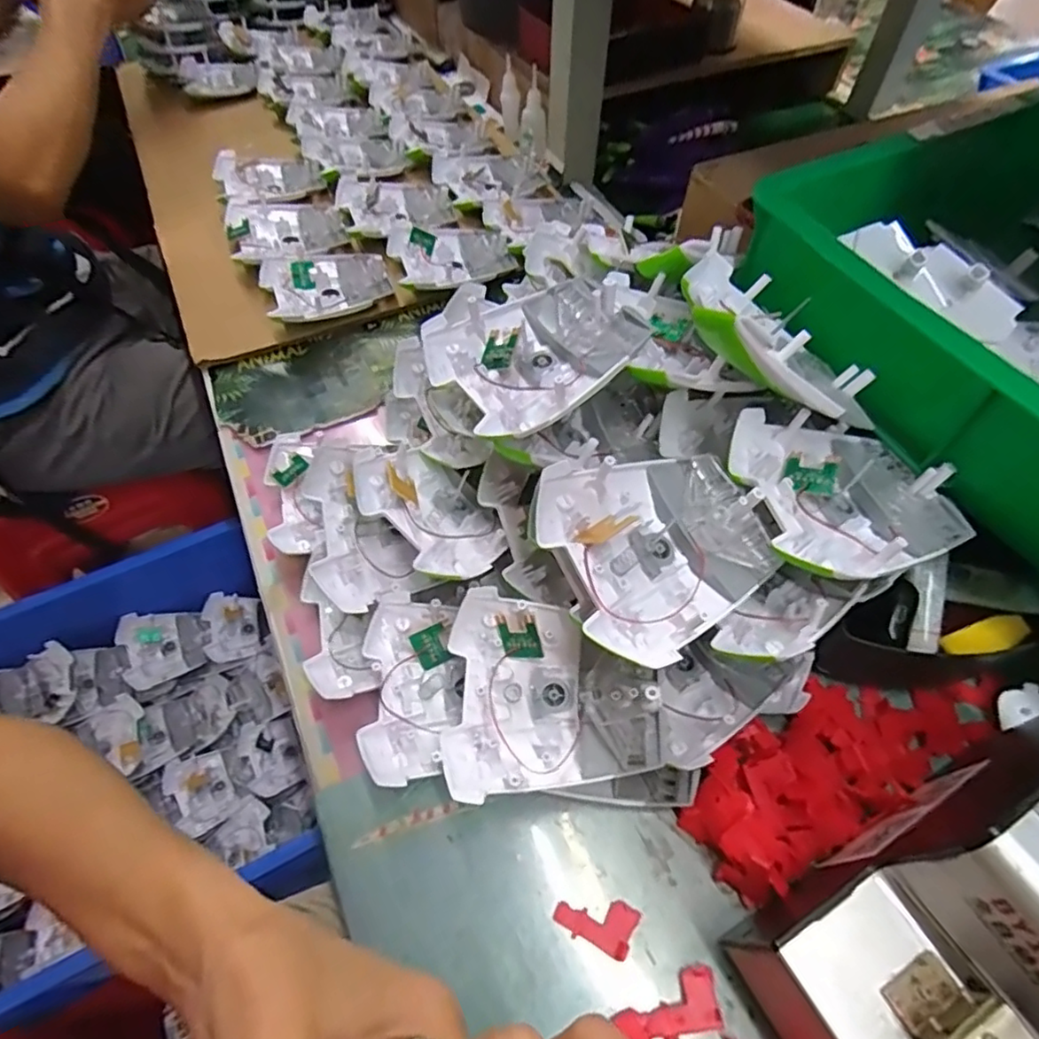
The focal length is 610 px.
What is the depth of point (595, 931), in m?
0.295
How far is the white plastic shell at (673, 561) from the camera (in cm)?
28.8
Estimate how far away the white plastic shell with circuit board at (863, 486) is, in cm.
29.9
